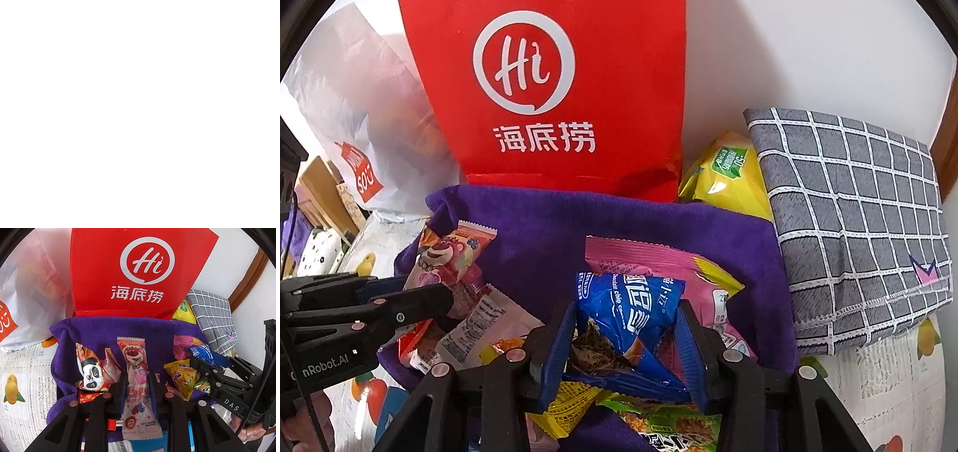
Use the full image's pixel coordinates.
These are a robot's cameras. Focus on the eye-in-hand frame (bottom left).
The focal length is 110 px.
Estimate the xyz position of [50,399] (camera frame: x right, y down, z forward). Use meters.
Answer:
(-0.144, 0.095, 0.116)

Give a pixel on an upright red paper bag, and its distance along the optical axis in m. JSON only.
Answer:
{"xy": [139, 268], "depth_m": 0.138}

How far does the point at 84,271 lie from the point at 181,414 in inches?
7.49

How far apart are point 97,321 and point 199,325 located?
264 millimetres

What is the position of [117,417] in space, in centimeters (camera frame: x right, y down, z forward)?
(-1.4, 5.3, 6.0)

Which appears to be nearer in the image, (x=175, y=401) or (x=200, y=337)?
(x=175, y=401)

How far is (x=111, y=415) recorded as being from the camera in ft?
0.197

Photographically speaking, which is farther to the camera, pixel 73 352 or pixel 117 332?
pixel 117 332

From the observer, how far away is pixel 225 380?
0.302ft

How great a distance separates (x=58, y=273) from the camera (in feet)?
0.445

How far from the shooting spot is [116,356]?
19.8cm

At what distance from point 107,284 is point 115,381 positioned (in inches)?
5.66

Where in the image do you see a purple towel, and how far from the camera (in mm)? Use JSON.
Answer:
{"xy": [107, 331], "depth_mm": 213}

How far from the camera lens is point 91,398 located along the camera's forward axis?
11.9cm

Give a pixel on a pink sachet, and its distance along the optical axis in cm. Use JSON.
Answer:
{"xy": [111, 367], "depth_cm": 13.2}

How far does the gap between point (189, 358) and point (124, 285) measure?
0.171 meters

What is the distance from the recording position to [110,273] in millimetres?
136

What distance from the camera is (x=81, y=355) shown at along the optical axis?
12.6 centimetres

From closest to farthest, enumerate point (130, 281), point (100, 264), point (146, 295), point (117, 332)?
point (100, 264) → point (130, 281) → point (146, 295) → point (117, 332)

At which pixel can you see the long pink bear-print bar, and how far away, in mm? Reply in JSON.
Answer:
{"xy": [135, 365], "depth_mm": 113}

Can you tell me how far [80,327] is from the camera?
0.188 metres
